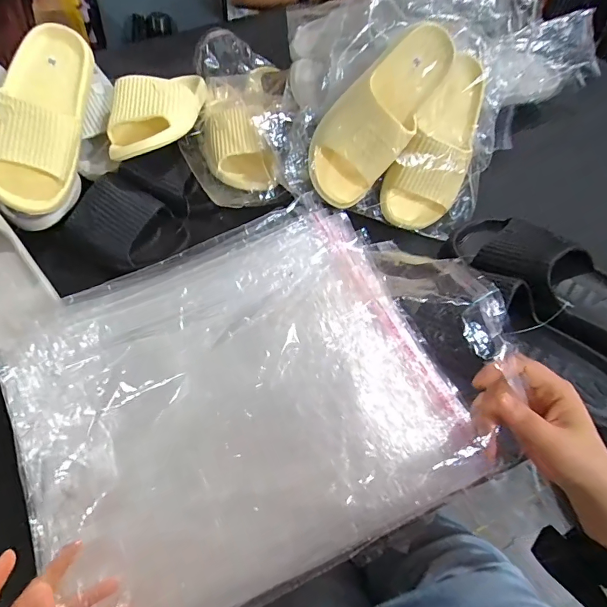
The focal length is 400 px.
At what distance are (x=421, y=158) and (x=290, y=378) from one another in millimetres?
314

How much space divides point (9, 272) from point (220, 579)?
41.5 centimetres

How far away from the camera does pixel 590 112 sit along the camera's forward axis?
85.8 centimetres

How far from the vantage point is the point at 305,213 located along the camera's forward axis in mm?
495

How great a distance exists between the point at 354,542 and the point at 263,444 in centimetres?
11.1

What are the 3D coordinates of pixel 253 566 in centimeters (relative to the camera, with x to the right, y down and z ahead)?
(-4.0, 21.1, 32.0)

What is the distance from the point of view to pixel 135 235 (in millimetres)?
520

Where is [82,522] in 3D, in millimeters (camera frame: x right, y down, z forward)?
(-177, 176, 321)

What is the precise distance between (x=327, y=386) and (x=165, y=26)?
1.265 meters

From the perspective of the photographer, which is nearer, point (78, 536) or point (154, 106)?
point (78, 536)

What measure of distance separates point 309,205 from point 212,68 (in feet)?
1.047

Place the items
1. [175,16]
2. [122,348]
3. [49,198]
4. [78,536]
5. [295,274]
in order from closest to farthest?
[78,536] → [122,348] → [295,274] → [49,198] → [175,16]

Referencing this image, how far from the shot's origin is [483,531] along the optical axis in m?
1.039

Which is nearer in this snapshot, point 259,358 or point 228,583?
point 228,583

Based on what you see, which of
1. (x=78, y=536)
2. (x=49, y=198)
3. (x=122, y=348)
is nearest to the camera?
(x=78, y=536)

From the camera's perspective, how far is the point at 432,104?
50.9 centimetres

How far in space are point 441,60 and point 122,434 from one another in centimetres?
55.8

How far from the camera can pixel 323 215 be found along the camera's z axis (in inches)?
19.45

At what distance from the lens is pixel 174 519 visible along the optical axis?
336 mm

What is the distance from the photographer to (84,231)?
0.515m

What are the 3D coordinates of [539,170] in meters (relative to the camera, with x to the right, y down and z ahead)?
(0.600, -0.338, 1.018)

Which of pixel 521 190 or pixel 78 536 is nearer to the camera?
pixel 78 536

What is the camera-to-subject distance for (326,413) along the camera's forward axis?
1.274ft
